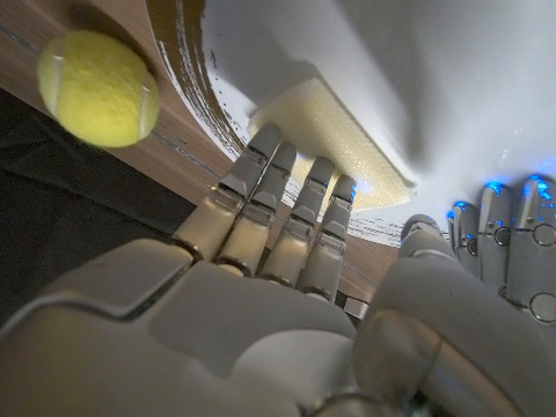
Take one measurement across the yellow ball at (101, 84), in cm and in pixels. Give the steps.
True size ~ 6.0 cm
Edge pixels: (67, 130), (129, 47)
Size in the image = sqrt((129 - 67)**2 + (130 - 47)**2) = 104 px
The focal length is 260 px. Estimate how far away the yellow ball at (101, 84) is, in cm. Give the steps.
Distance = focal length * true size / size in the image = 260 * 6.0 / 104 = 15.0 cm
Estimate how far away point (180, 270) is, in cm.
7.0
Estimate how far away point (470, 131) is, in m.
0.115
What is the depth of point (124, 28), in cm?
15.6
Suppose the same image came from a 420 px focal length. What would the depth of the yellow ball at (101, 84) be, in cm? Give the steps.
Distance = focal length * true size / size in the image = 420 * 6.0 / 104 = 24.2 cm
